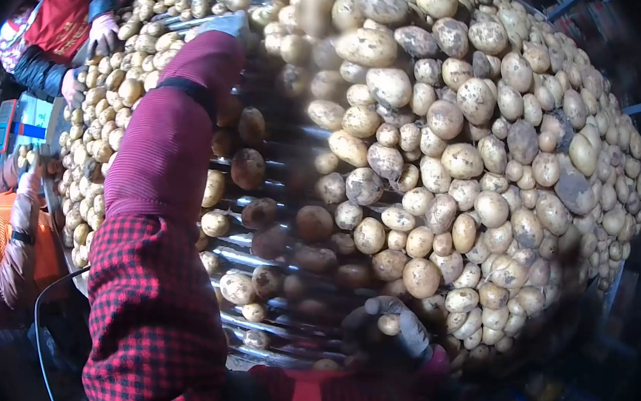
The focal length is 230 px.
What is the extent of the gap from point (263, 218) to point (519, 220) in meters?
0.356

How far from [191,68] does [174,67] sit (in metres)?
0.022

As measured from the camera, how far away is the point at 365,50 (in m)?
0.226

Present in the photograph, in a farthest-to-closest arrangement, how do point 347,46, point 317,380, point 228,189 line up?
point 228,189 > point 347,46 > point 317,380

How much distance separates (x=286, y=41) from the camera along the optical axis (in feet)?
0.869

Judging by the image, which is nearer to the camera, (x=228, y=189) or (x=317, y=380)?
(x=317, y=380)

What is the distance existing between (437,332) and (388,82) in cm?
36.9

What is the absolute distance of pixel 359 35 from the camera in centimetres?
22.2

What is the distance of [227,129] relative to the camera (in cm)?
32.4

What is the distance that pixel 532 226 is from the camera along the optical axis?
214mm

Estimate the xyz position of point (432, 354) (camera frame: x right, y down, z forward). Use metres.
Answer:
(0.164, 0.224, 0.256)

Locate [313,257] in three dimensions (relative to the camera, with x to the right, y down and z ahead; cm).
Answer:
(-0.9, 7.4, 30.0)

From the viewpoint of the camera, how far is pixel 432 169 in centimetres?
29.4

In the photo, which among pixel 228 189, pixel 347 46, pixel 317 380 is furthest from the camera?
pixel 228 189

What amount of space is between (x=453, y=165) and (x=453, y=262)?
0.138 m

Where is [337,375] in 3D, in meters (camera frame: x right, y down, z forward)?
(0.020, 0.201, 0.213)

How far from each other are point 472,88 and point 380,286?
0.290 m

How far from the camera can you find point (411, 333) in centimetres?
21.3

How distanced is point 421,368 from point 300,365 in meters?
0.219

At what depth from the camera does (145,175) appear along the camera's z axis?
13.9 centimetres

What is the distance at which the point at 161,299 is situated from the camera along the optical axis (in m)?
0.097

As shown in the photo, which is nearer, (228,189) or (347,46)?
(347,46)
